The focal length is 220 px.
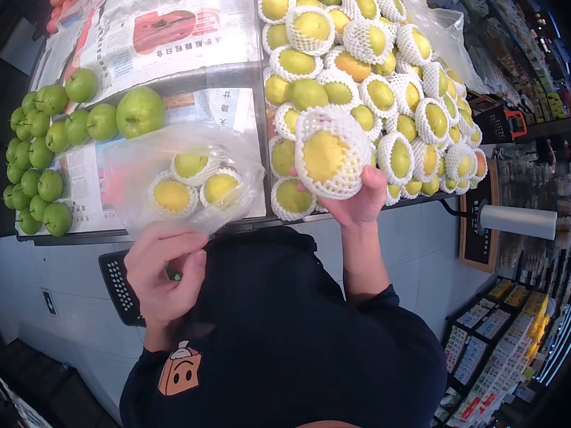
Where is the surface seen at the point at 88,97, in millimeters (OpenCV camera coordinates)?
(-400, -236, 267)

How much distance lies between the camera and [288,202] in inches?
15.66

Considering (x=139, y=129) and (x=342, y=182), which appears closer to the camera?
(x=342, y=182)

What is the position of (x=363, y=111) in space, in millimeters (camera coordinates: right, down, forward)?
(156, -196, 379)

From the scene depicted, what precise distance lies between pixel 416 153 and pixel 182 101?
49.3 centimetres

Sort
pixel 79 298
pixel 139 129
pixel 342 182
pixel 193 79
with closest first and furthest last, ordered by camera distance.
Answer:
pixel 342 182
pixel 139 129
pixel 193 79
pixel 79 298

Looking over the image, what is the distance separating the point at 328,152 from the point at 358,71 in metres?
0.266

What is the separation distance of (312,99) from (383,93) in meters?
0.155

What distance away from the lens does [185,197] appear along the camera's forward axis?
0.359 m

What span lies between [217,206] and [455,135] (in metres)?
0.576

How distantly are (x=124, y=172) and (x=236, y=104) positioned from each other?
0.244m

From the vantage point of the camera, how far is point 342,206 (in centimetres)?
28.8

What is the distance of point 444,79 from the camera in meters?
0.310

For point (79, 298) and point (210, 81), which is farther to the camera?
point (79, 298)

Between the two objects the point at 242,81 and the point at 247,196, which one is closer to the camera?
the point at 247,196

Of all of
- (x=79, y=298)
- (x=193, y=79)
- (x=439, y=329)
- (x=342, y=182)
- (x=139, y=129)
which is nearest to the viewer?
(x=342, y=182)

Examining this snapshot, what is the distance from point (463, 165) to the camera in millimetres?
407

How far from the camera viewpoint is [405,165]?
1.277 feet

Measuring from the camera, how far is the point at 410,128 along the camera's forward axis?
14.97 inches

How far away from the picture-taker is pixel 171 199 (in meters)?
0.344

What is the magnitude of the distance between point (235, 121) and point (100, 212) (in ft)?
1.168

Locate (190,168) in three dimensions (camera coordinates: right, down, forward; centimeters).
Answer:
(-16.5, -7.8, 35.6)

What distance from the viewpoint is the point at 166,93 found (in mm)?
343
